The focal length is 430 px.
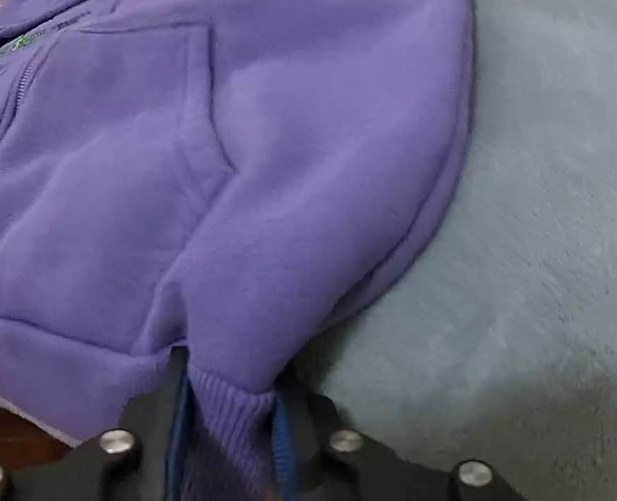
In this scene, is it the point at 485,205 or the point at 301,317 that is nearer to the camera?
the point at 301,317

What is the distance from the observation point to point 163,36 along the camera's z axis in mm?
213

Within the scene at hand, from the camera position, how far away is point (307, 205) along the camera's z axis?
12.4 centimetres

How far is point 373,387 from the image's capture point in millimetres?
116

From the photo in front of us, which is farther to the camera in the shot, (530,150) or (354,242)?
(530,150)

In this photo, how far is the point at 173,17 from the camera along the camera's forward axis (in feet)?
0.713

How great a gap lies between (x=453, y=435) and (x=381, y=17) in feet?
0.564

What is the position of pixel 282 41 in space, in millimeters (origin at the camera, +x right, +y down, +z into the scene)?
(-9, -101, 191)

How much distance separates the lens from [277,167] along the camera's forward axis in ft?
0.469

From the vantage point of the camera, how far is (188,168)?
6.01 inches

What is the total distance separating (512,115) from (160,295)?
14.6 cm

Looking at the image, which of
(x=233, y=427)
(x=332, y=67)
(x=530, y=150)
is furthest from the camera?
(x=332, y=67)

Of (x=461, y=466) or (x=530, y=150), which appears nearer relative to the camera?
(x=461, y=466)

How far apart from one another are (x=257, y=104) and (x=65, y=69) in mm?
137

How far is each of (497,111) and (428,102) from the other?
3.6 cm

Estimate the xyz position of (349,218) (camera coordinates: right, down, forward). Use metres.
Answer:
(0.012, -0.009, 0.121)

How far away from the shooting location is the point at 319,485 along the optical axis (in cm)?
7.3

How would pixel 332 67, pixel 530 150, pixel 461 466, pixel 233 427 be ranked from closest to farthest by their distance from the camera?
pixel 461 466
pixel 233 427
pixel 530 150
pixel 332 67

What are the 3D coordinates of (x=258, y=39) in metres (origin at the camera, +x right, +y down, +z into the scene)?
(-0.022, -0.105, 0.196)

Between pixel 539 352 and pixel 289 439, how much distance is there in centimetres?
7.9

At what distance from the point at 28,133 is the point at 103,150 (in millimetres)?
67

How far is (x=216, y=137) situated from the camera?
0.164 meters

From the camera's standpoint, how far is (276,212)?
5.00 inches
